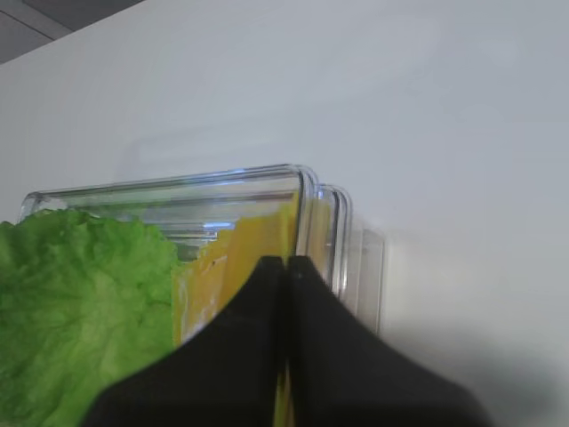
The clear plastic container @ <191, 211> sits 22.2 centimetres from the camera.
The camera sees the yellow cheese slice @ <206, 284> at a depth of 19.9 centimetres.
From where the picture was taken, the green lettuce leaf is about 24.2 centimetres away.
